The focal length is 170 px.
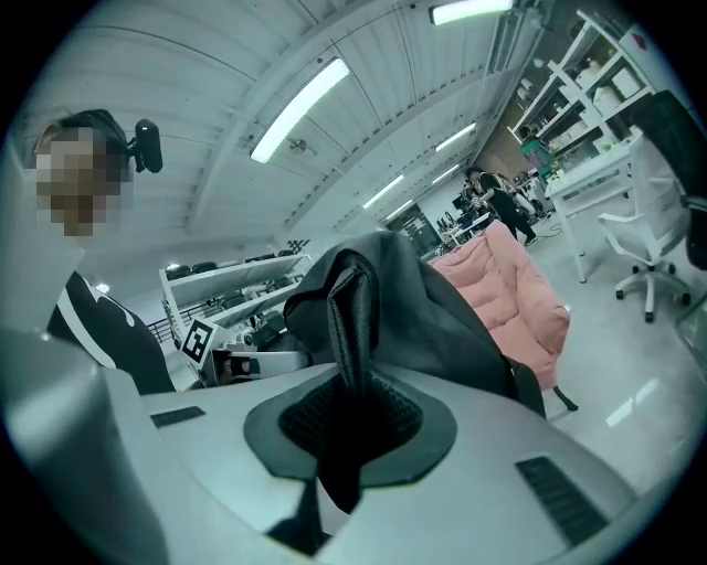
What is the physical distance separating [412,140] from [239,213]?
12.447 ft

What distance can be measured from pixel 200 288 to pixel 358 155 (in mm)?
3043

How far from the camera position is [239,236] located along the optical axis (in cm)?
248.4

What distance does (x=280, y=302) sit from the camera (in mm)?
2319

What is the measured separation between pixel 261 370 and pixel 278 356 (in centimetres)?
2.9

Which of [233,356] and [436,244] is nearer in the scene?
[233,356]

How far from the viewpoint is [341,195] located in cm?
368.7

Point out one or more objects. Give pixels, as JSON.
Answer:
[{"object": "armchair", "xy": [515, 291]}, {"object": "backpack", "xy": [432, 310]}]

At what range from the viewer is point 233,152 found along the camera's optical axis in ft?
4.384

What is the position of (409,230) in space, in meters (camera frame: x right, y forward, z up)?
(2.024, 5.888, 1.897)

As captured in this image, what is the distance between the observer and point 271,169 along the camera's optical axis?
1924 mm

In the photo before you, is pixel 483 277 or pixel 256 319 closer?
pixel 483 277

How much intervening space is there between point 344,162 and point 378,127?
0.848 meters

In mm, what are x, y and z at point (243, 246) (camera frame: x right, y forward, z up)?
(-2012, 2668, 625)

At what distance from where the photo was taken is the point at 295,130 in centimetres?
156.1

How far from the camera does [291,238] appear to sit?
3484 millimetres

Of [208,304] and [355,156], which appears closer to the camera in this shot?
[208,304]

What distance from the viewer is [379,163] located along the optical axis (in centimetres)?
324.7
